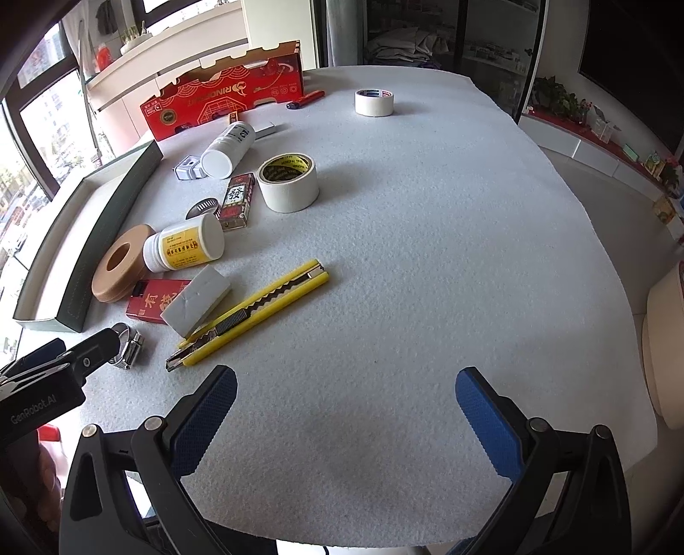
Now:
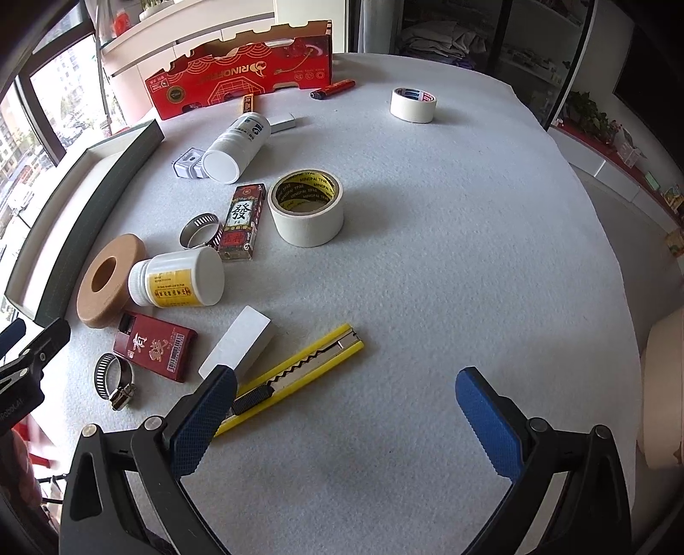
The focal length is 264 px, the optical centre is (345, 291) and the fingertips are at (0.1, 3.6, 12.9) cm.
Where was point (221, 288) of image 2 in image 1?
[222, 247]
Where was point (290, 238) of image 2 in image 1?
[276, 205]
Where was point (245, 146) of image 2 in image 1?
[235, 147]
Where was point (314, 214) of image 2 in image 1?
[293, 181]
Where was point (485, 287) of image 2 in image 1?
[445, 225]
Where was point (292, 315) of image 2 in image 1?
[281, 260]
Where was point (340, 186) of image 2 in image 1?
[312, 162]
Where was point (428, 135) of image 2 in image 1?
[388, 125]
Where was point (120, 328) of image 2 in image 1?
[134, 294]
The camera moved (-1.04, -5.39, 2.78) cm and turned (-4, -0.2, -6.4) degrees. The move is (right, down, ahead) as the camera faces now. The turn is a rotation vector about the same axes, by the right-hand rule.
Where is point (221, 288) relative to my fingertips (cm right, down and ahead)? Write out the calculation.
Same point in image 1: (222, 247)
Lens distortion: too large to triangulate
Estimated depth ≈ 15.2 cm
Right of the camera ≈ -7.7 cm
Down from the camera ≈ -0.2 cm
From the fingertips = (right, down, depth) - fingertips = (-7.7, -0.2, 15.2) - (0.1, 3.6, 12.9) = (-7.8, -3.8, 2.3) cm
Between the fingers? no
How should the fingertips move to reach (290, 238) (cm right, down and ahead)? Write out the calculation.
Same point in image 1: (276, 205)
Lens distortion: too large to triangulate
Estimated depth ≈ 16.6 cm
Right of the camera ≈ -3.5 cm
Down from the camera ≈ -3.5 cm
From the fingertips = (right, down, depth) - fingertips = (-3.5, -3.5, 16.6) - (0.1, 3.6, 12.9) = (-3.6, -7.1, 3.7) cm
Between the fingers? no
